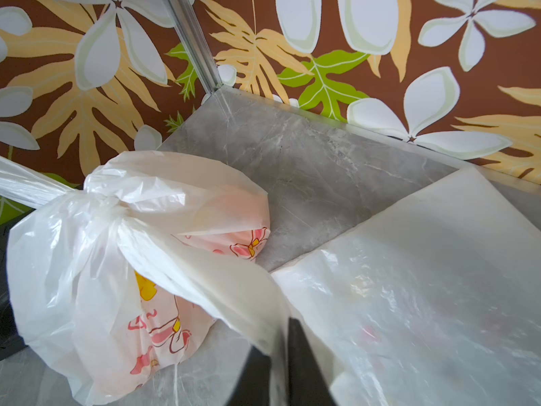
Give the depth of pixel (x=200, y=375) relative to the camera. Report lengths in mm.
Answer: I'd say 266 millimetres.
At what distance from the camera does pixel (x=295, y=324) appear? Report lengths in mm.
Answer: I'd estimate 88 millimetres.
Which is closer to the camera if you compare pixel (x=418, y=289) and pixel (x=199, y=35)?
Answer: Pixel (x=418, y=289) is nearer.
Answer this for the image: pixel (x=332, y=217) closer to the camera than pixel (x=248, y=348)?
Answer: no
